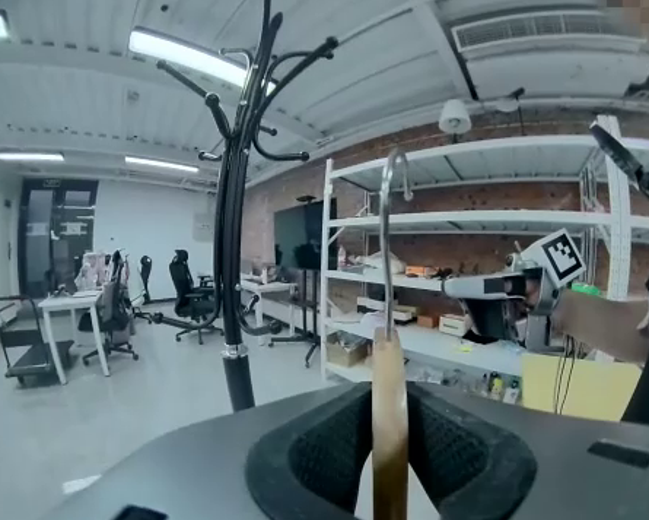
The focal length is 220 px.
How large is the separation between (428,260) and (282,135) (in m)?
2.787

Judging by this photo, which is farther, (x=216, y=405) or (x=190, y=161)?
(x=190, y=161)

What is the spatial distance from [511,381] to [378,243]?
1.724 meters

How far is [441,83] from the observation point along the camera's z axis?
1611mm

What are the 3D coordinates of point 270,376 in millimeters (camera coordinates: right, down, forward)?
(-567, 1115, 2024)

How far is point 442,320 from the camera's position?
142.2 centimetres

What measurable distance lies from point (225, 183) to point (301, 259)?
2140mm

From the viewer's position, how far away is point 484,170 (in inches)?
50.74

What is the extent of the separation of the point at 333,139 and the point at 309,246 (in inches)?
59.17

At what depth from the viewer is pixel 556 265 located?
17.9 centimetres

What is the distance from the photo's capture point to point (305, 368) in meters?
2.168

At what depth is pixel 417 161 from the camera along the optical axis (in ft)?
4.512

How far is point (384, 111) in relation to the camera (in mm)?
2289

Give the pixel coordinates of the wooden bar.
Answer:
(391, 460)

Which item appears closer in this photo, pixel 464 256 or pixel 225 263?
pixel 225 263

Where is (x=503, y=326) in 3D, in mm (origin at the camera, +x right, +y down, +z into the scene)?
(260, 98, 245)

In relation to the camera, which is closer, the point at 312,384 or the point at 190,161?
the point at 312,384

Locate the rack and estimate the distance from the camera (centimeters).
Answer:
(238, 199), 39.2 centimeters

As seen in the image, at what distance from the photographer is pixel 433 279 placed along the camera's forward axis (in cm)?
131.7
